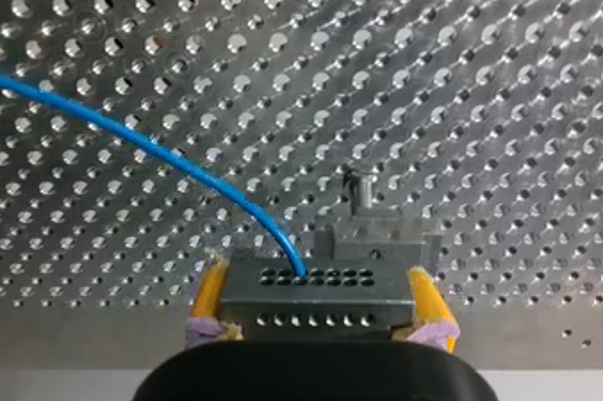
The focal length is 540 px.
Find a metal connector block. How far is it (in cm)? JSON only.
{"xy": [352, 300], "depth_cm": 11.1}
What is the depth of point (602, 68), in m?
0.260
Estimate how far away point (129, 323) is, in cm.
37.3
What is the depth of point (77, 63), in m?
0.270
